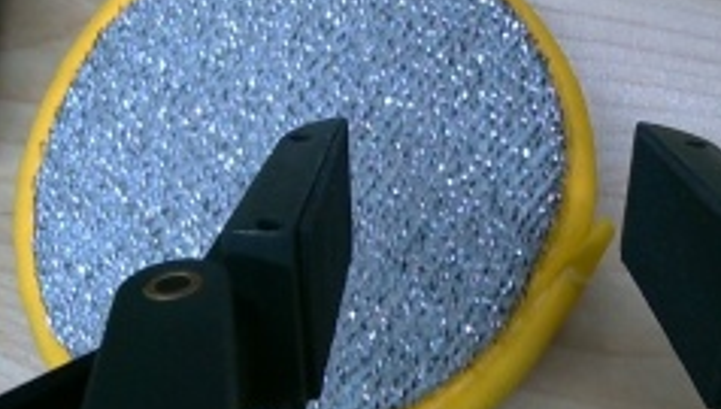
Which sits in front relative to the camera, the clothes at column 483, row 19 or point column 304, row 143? I don't see any clothes in this image.
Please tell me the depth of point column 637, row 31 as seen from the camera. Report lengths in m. approximately 0.140 metres
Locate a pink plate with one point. There isn't a pink plate in this view.
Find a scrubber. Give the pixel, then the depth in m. column 246, row 59, 0.138 metres
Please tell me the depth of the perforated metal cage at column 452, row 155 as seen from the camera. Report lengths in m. This image doesn't seem to have a perforated metal cage in it.
